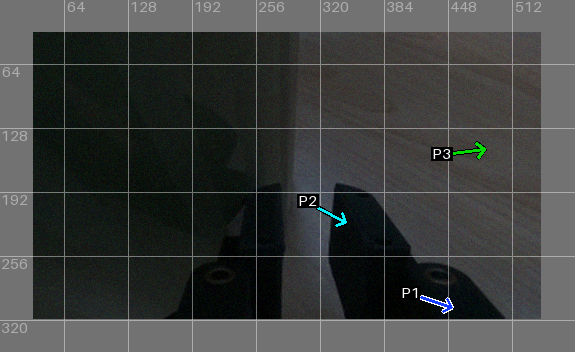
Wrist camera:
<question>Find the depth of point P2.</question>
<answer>0.092 m</answer>
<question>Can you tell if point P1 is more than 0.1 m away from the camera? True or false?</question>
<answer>false</answer>
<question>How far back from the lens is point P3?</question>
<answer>0.186 m</answer>
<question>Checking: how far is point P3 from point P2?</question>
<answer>0.126 m</answer>
